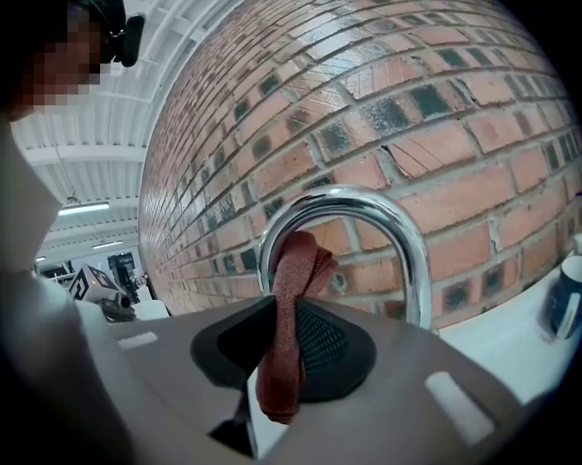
[INFO] camera range to the chrome arched faucet at 364,217: 3.4 in.
[INFO] nearest to cam (the dark red cloth at 288,309|the spot at pixel 225,248): The dark red cloth at 288,309.
[INFO] the spot at pixel 191,263 observed depth: 17.6 in.
[INFO] which nearer the spot at pixel 248,209 or the spot at pixel 349,312: The spot at pixel 349,312.
[INFO] measured depth of the spot at pixel 332,240: 7.1 in.
[INFO] range to the spot at pixel 247,287: 11.3 in.
